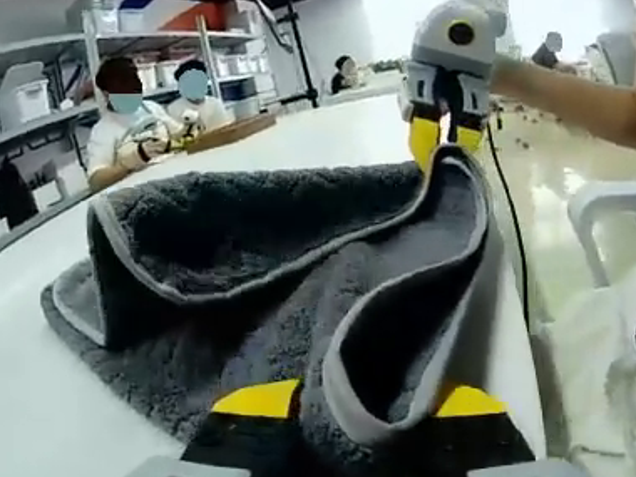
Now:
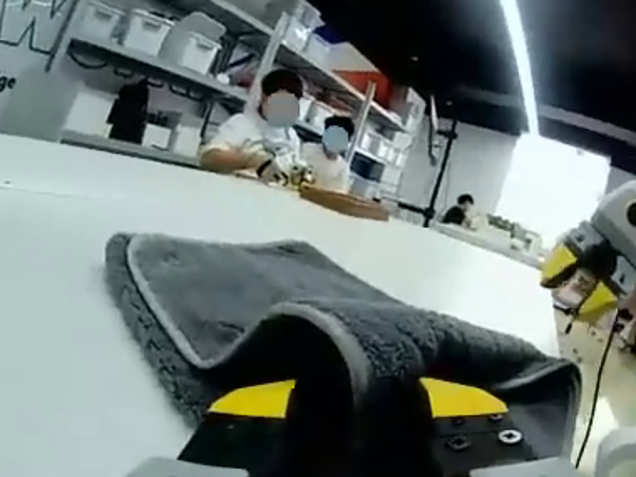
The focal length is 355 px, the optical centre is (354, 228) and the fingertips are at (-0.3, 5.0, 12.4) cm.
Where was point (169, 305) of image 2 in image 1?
[93, 317]
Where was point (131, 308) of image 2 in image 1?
[75, 344]
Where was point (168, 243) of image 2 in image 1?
[83, 267]
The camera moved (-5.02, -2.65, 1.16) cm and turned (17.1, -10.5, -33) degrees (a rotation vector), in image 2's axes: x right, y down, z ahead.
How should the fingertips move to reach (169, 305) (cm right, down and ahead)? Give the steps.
Same point in image 1: (93, 317)
Lens distortion: too large to triangulate
Depth ~ 19.8 cm
Right of the camera ~ -11.6 cm
Down from the camera ~ 4.9 cm
Offset = (right, down, depth) - fingertips = (-11.6, 4.9, 19.8) - (-0.3, 5.0, 12.4) = (-11.3, -0.1, 7.4) cm
Would closing now pinch that exact spot? no
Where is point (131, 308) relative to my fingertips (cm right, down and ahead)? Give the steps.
Same point in image 1: (75, 344)
Lens distortion: too large to triangulate
Depth ~ 18.5 cm
Right of the camera ~ -13.9 cm
Down from the camera ~ 5.0 cm
Offset = (right, down, depth) - fingertips = (-13.9, 5.0, 18.5) - (-0.3, 5.0, 12.4) = (-13.6, 0.0, 6.1) cm
Would closing now pinch that exact spot? no
